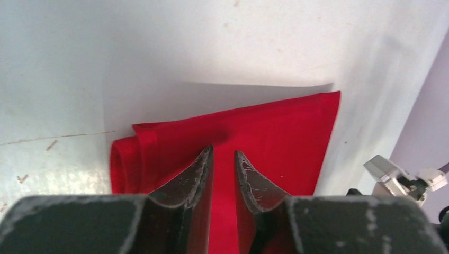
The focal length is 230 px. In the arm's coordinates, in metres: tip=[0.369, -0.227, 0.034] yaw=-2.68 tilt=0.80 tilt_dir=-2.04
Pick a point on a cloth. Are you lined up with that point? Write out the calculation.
Cloth: at (279, 130)
Going straight down, the gripper lands at: (208, 145)
Offset right in the picture ≈ 0.076 m
Offset up in the picture ≈ -0.011 m, after correcting for the viewing angle (in raw pixels, the point is above the landing spot)
Picture right, in the arm's axes = (cos(yaw), sin(yaw)) = (cos(-2.68), sin(-2.68)) = (-0.895, -0.445)
Picture up, in the arm's axes = (-sin(yaw), cos(yaw)) = (0.445, -0.895)
Move = offset right × picture right + offset up × picture up = 0.076 × (-0.895, -0.445) + (-0.011) × (0.445, -0.895) = (-0.073, -0.024) m
Target = tip + move = (0.369, -0.227) + (-0.073, -0.024) = (0.296, -0.251) m
Distance to move = √((-0.073)² + (-0.024)²) = 0.077 m
Lined up (within 0.02 m)? 0.077 ≥ 0.02, so no
